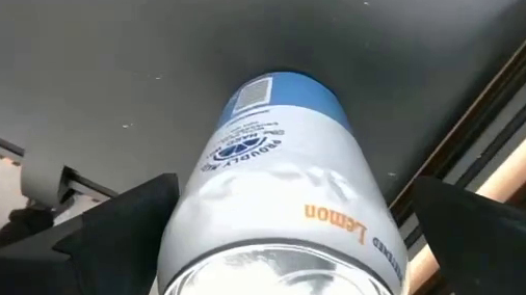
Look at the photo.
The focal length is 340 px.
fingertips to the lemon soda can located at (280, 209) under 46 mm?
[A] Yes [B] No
A
